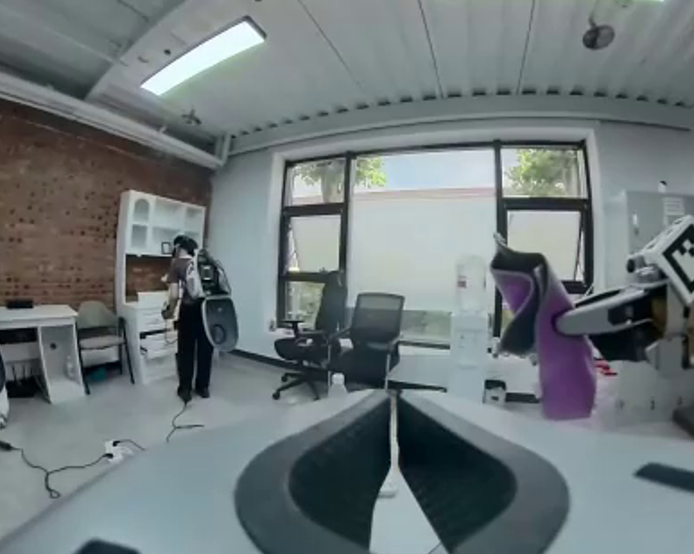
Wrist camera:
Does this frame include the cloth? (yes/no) yes
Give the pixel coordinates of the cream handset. cream handset not visible
